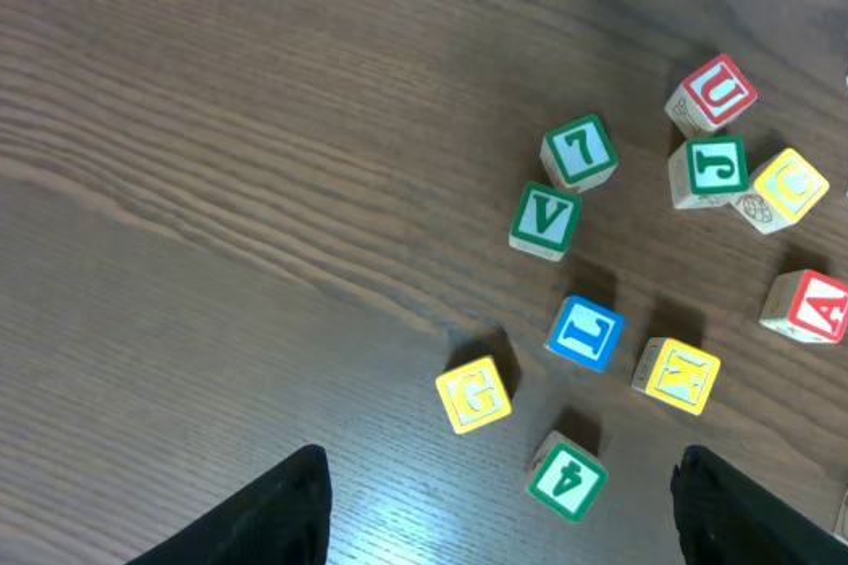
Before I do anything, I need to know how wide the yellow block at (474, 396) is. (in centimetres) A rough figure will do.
In reality, the yellow block at (474, 396) is 3 cm wide.
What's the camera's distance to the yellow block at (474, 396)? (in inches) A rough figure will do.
The camera sees the yellow block at (474, 396) at a depth of 10 in.
